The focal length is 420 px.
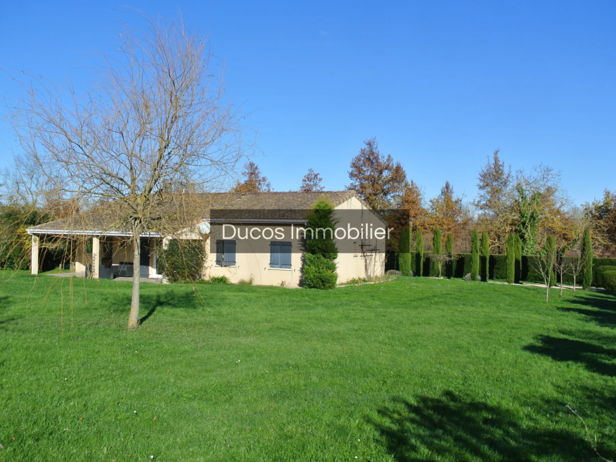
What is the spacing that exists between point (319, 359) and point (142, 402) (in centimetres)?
321

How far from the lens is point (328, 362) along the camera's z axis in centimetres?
724

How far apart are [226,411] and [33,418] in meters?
2.01

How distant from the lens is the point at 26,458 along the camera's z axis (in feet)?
12.0

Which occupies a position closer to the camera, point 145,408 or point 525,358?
point 145,408

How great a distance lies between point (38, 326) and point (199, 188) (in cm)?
476

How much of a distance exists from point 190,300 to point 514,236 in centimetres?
2068

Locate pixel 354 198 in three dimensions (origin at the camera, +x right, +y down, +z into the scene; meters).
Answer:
(2.71, -1.92, 24.27)

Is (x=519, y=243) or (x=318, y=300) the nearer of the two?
(x=318, y=300)

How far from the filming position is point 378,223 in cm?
2815

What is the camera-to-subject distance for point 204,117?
8.88 m

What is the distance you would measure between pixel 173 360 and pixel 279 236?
14.4 meters

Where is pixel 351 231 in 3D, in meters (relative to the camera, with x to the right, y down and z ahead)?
(2.46, 0.03, 23.47)

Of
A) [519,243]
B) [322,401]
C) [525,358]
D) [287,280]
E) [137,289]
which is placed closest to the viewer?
[322,401]

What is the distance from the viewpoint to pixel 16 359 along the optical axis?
6.46 metres

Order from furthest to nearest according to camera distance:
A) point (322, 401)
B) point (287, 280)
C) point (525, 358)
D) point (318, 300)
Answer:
point (287, 280) → point (318, 300) → point (525, 358) → point (322, 401)

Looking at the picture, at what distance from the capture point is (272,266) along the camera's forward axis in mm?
21384

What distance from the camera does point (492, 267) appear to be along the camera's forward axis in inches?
1156

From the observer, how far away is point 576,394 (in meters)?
5.89

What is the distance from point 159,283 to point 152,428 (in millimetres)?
16387

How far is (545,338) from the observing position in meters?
9.89

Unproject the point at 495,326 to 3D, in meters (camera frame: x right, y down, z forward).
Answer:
(5.00, 2.56, 11.07)

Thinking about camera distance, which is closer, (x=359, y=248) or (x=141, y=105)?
(x=141, y=105)
